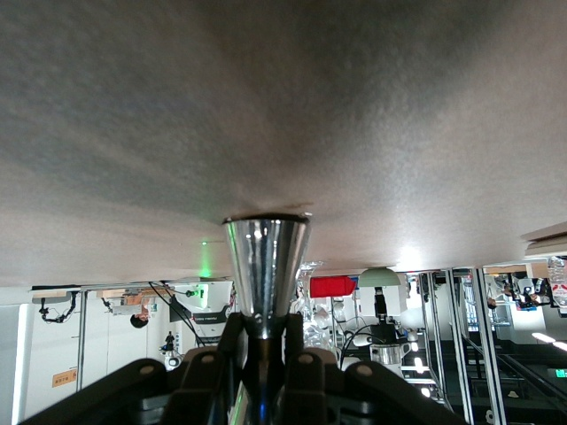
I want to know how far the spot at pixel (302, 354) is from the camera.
about 121 mm
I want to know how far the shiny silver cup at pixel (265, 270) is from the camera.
about 133 mm
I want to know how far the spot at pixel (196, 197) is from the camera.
about 108 mm
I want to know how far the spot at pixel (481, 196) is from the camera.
about 129 mm
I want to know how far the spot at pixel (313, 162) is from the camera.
about 83 mm
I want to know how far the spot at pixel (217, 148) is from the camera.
about 71 mm
